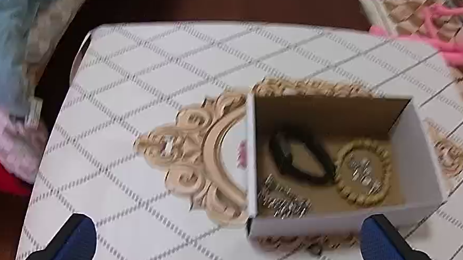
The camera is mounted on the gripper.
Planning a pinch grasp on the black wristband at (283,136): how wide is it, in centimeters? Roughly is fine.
7 centimeters.
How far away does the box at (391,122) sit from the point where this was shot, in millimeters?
336 millimeters.
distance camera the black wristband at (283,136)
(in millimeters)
351 millimeters.
